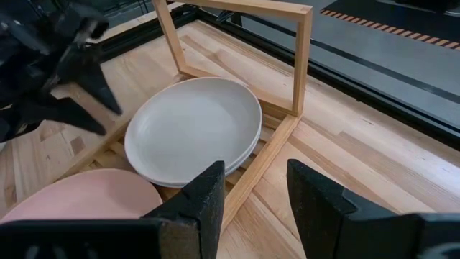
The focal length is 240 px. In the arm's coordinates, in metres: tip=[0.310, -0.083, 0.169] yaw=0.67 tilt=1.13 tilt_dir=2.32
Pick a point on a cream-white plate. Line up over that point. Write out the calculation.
Cream-white plate: pixel (194, 128)
Going straight down, the gripper lands: below the picture
Error right in the picture: about -0.102 m
Error up in the picture: about 0.193 m
Picture right, in the arm's axes = (cos(yaw), sin(yaw)) = (cos(0.67), sin(0.67)) = (0.784, 0.621)
Picture up, in the arm's axes = (-sin(yaw), cos(yaw)) = (-0.621, 0.784)
Move = error right * picture right + error up * picture up = -0.102 * (0.784, 0.621) + 0.193 * (-0.621, 0.784) = (-0.200, 0.088) m
Target = tip + move = (0.310, -0.083) + (-0.200, 0.088) = (0.110, 0.005) m
Distance to move = sqrt((-0.200)^2 + 0.088^2) = 0.219 m
Lined up before moving (within 0.02 m)? 0.219 >= 0.02, so no
